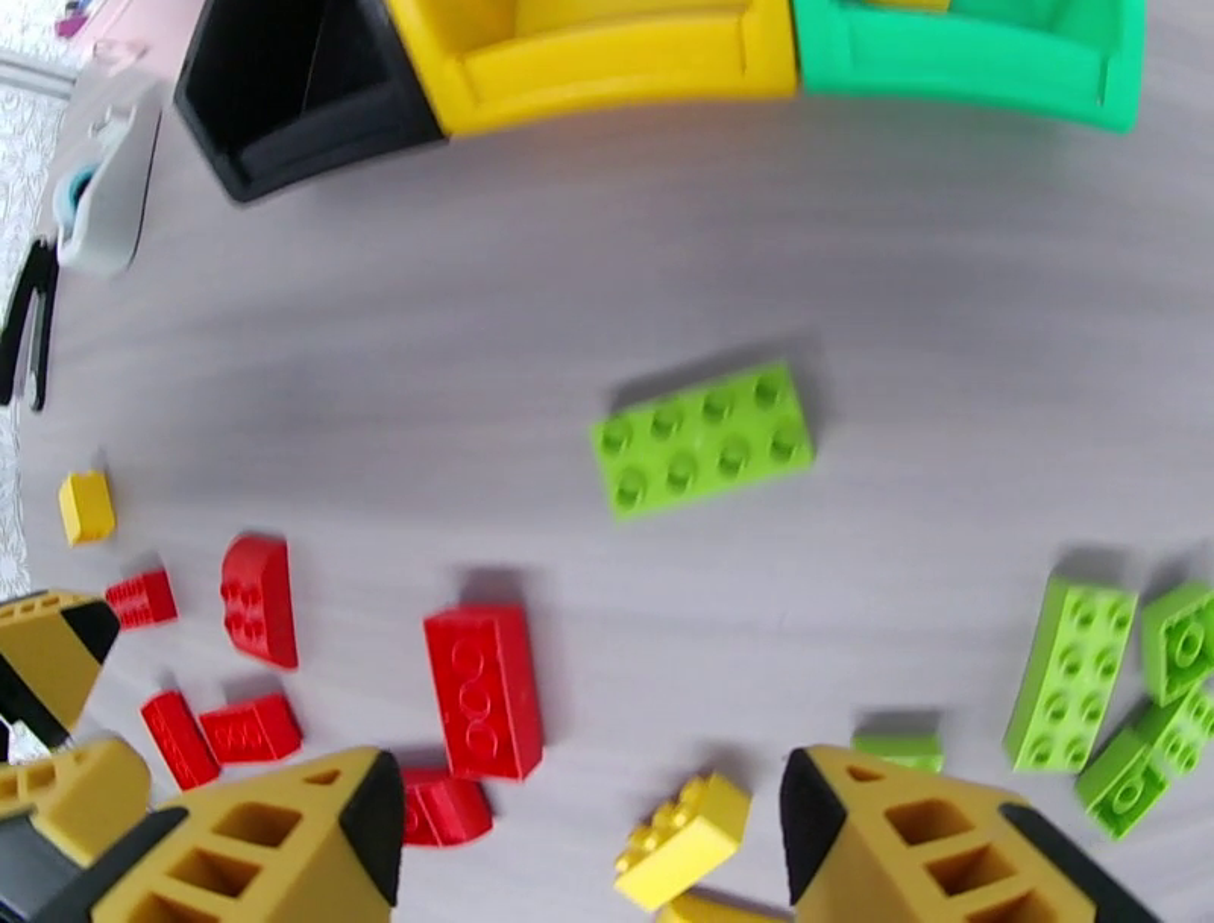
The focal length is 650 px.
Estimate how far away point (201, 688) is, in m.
0.31
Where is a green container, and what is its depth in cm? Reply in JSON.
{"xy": [1064, 59], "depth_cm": 11.5}
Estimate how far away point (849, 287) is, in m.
0.19
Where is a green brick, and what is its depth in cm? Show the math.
Position in the image: (727, 434)
Opposite edges: (601, 471), (802, 412)
Span in pixels = √((802 - 601)² + (471 - 412)²) = 209 px
True span ≈ 6.2 cm
Depth = focal length · true span / span in pixels = 650 · 6.2 / 209 = 19.3 cm
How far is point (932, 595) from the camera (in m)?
0.18
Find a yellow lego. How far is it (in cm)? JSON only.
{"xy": [697, 828], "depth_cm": 17.6}
